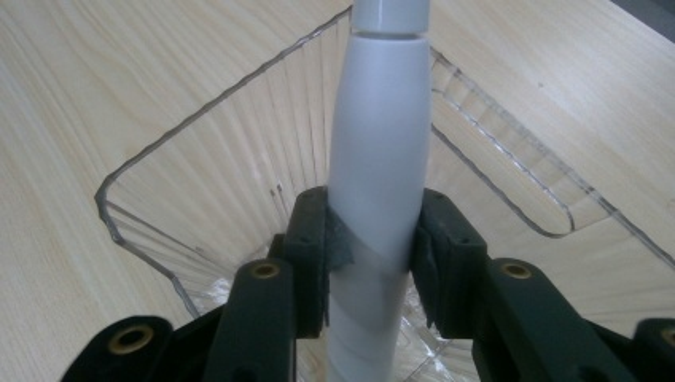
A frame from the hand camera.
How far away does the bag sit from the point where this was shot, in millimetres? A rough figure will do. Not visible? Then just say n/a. n/a
